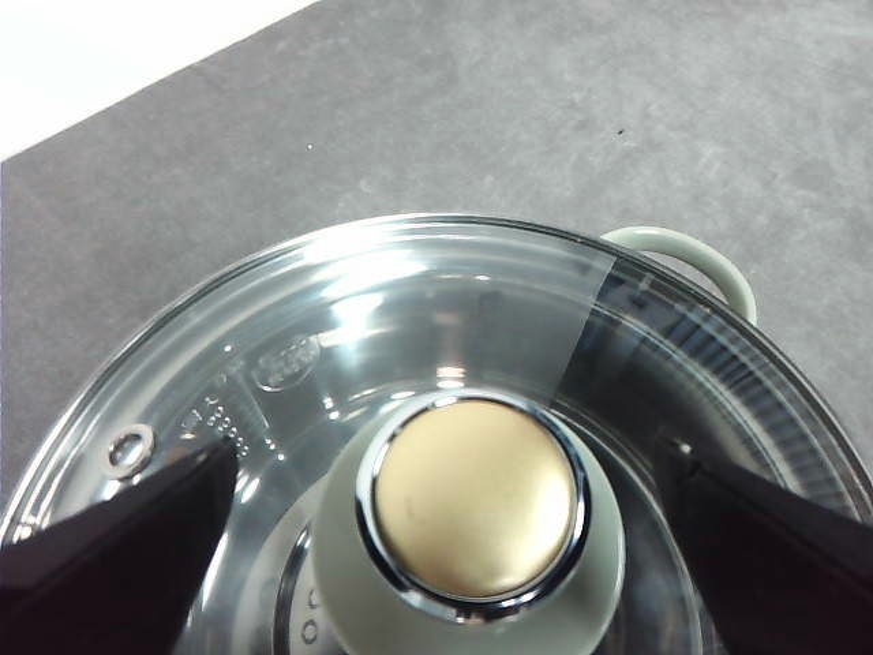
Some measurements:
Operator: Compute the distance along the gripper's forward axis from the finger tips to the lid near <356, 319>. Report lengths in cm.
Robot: Around 9.9 cm to go.
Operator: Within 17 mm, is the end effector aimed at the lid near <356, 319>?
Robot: No.
